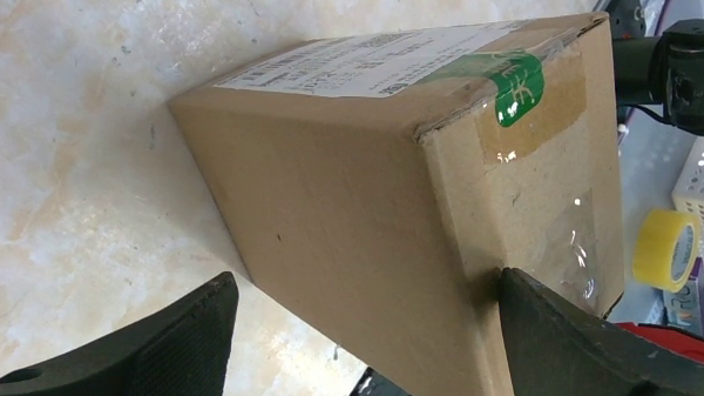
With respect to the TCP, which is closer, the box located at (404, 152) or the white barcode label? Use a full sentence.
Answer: Of the white barcode label and the box, the fingertips are closer to the box.
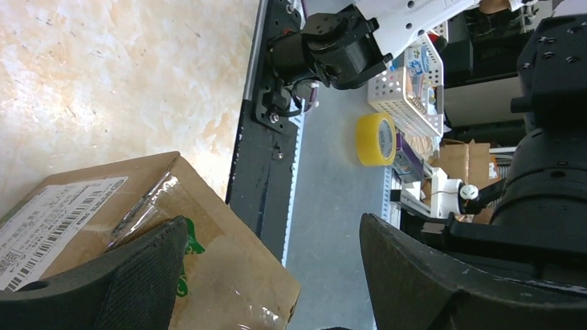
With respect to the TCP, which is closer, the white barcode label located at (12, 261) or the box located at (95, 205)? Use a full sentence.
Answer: Of the box located at (95, 205) and the white barcode label located at (12, 261), the fingertips are closer to the box.
